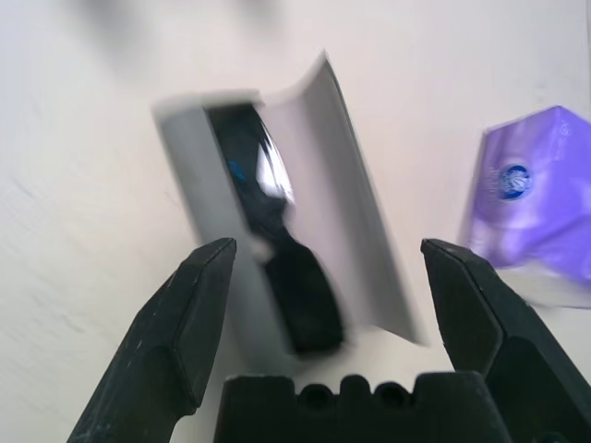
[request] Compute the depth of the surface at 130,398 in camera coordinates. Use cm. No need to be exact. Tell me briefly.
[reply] The estimated depth of the surface at 130,398 from the camera is 7 centimeters.
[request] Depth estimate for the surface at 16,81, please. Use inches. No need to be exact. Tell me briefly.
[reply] The depth of the surface at 16,81 is 7 inches.
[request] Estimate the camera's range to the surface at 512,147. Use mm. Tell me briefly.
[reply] The surface at 512,147 sits 270 millimeters from the camera.
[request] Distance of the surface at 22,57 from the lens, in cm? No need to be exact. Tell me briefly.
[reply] The surface at 22,57 sits 17 centimeters from the camera.
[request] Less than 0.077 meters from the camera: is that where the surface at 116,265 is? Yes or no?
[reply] No
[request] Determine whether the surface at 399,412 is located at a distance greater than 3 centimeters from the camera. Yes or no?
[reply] Yes
